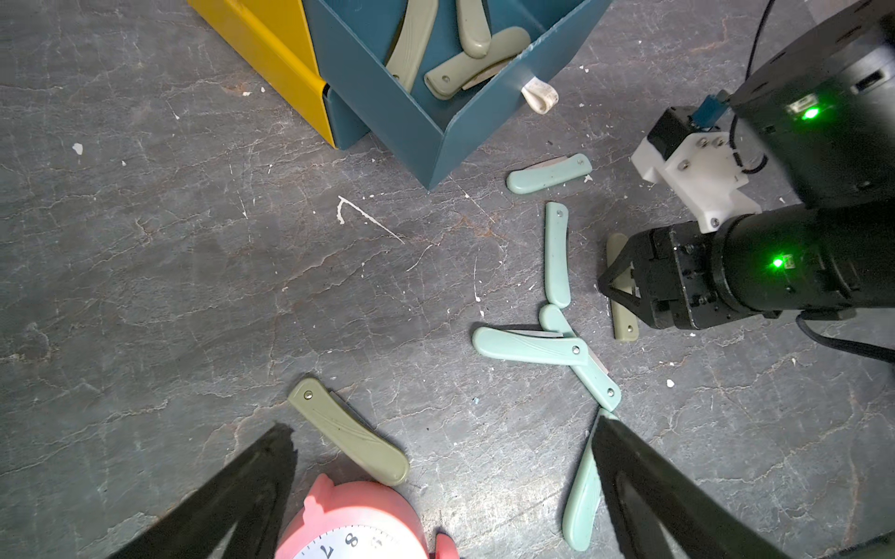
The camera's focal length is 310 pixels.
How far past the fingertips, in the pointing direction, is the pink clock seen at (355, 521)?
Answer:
Around 0.040 m to go.
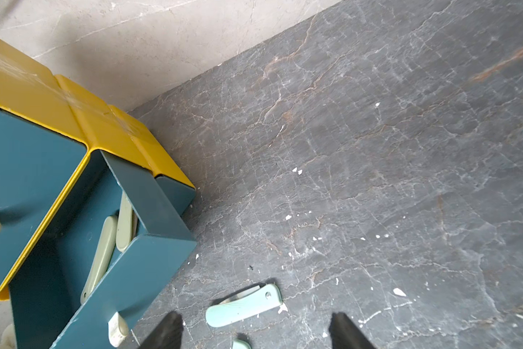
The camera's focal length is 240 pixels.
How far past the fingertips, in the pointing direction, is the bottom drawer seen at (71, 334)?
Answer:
Around 0.058 m to go.
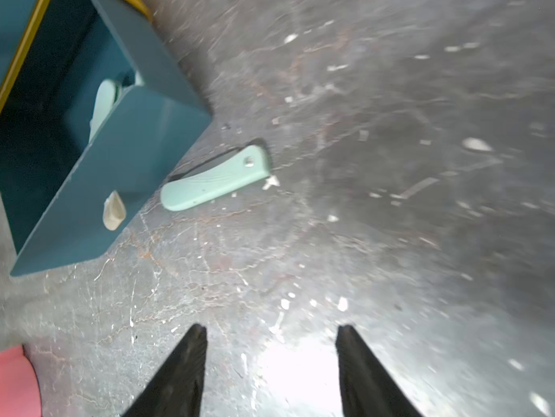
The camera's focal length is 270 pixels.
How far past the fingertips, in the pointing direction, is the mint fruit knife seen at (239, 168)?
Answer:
Around 0.103 m to go.
